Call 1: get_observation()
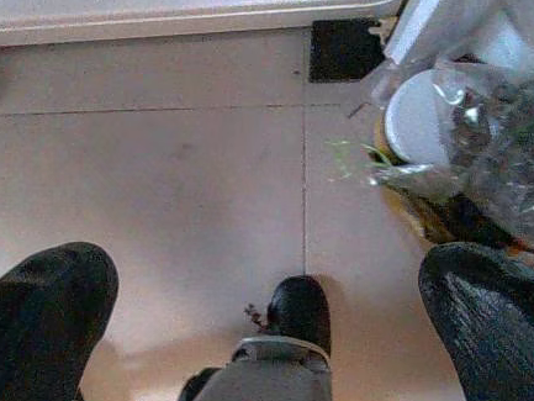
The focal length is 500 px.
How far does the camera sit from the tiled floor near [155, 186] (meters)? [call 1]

0.625

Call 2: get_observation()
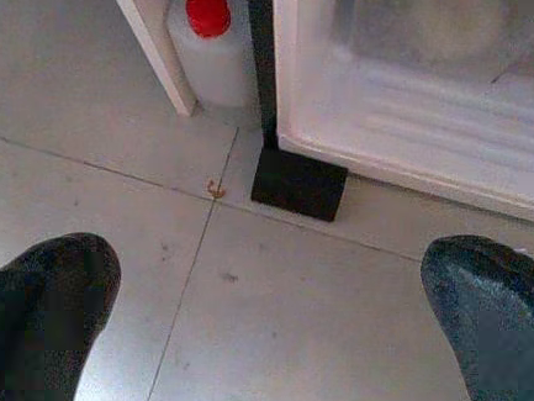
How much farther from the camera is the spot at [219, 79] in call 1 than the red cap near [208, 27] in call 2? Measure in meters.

0.153

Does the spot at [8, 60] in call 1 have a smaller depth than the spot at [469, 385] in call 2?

no

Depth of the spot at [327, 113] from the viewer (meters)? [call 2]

0.551

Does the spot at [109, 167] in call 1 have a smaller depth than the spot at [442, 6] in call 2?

no

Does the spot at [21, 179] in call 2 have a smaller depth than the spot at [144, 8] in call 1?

no

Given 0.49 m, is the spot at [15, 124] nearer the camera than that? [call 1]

no

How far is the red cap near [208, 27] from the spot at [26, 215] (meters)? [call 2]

0.368

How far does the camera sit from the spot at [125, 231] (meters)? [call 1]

0.628

